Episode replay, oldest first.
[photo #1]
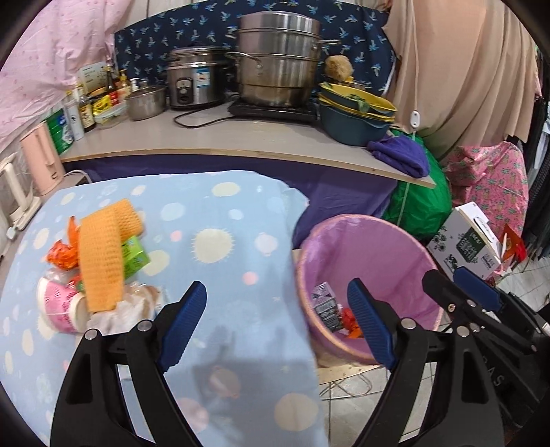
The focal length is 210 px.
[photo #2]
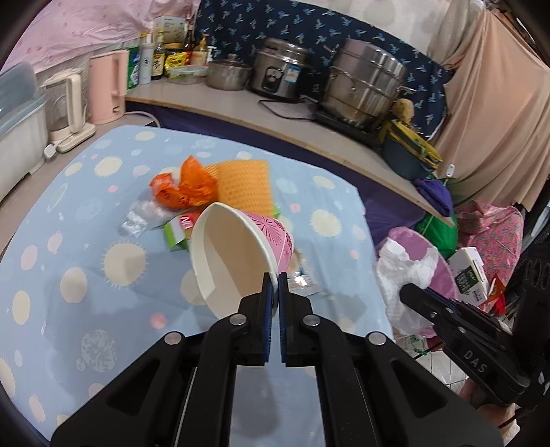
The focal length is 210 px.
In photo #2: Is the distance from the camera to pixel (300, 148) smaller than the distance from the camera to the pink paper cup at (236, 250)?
No.
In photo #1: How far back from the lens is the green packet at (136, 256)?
Approximately 9.7 in.
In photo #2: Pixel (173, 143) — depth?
Approximately 16.5 in.
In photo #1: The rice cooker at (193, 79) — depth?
Approximately 23.2 in.
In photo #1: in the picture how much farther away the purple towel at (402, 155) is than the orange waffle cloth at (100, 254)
Approximately 10.8 in.
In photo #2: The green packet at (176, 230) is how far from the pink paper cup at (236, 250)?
Approximately 5.6 in.
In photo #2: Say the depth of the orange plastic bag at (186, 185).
Approximately 10.2 in.
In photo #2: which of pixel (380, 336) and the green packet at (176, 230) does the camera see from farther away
The green packet at (176, 230).
